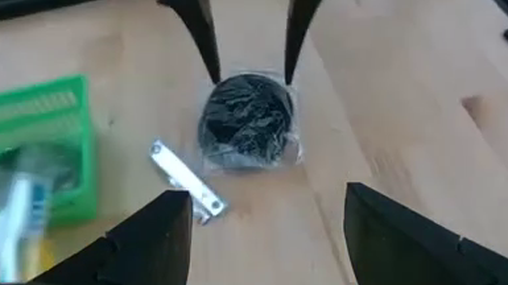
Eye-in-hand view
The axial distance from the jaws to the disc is 0.235 m.
